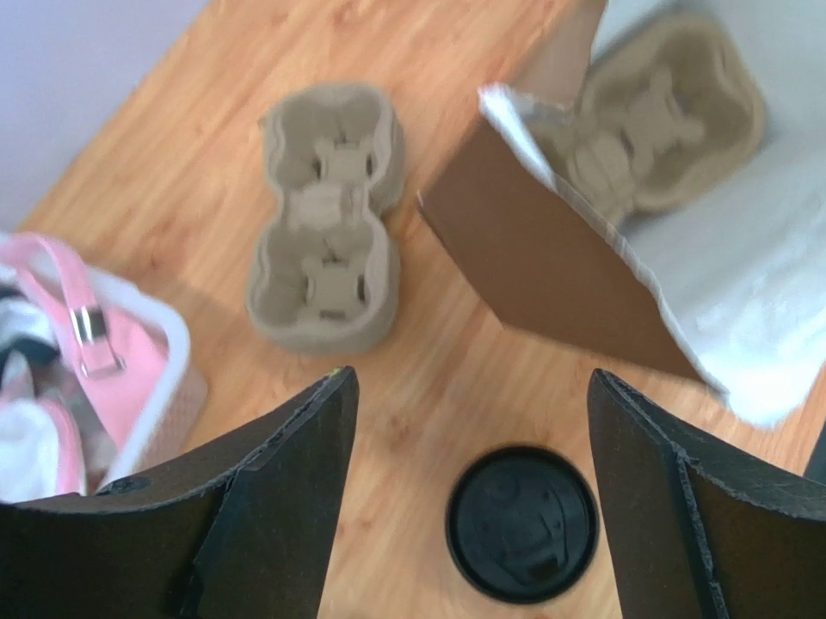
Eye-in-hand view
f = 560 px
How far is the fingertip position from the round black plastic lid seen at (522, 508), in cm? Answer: 19
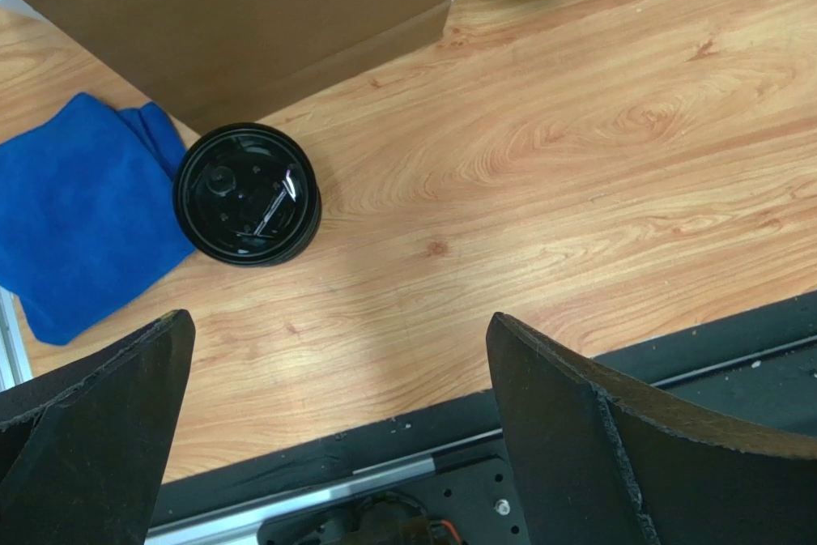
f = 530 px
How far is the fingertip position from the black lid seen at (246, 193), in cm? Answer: 21
